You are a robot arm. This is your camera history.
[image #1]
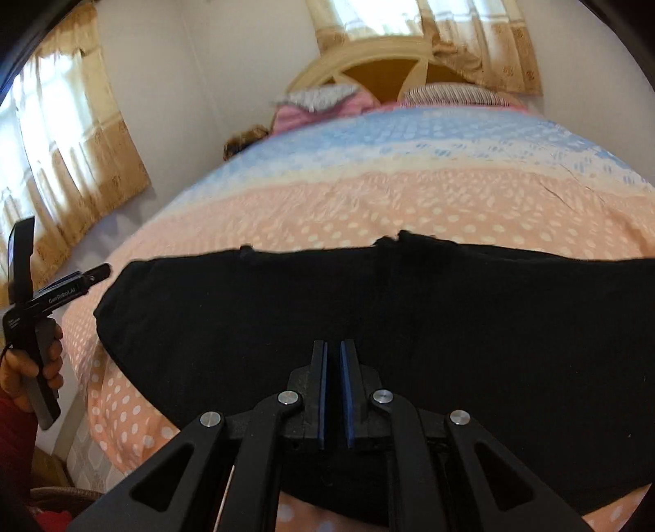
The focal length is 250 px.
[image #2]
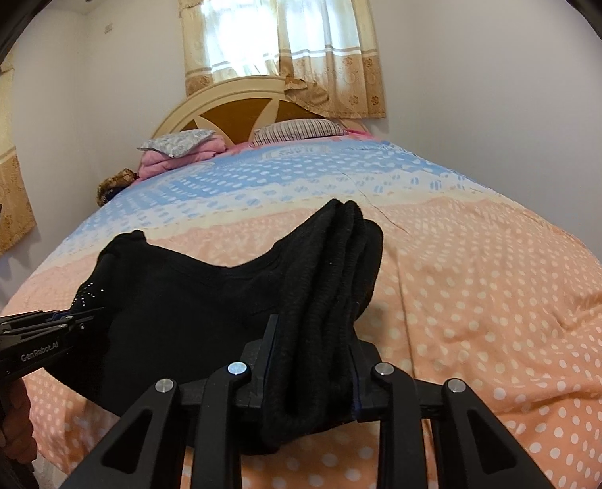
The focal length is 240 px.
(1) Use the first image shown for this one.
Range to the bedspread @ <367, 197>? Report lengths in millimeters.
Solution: 263mm
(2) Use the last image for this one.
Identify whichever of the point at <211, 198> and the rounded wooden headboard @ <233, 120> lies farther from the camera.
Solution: The rounded wooden headboard @ <233, 120>
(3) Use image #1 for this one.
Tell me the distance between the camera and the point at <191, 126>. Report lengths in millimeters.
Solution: 1510mm
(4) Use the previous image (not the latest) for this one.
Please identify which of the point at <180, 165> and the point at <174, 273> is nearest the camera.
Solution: The point at <174, 273>
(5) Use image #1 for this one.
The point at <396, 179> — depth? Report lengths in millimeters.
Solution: 292mm
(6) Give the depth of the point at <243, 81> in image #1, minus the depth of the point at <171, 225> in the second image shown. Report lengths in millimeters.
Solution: 979mm
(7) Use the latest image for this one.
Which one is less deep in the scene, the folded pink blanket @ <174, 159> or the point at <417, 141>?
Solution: The folded pink blanket @ <174, 159>
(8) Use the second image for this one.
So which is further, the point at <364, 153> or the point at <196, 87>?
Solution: The point at <196, 87>
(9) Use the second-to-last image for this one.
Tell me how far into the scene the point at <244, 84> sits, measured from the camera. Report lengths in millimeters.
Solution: 1505mm
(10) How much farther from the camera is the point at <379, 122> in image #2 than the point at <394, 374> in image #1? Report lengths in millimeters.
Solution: 1626mm
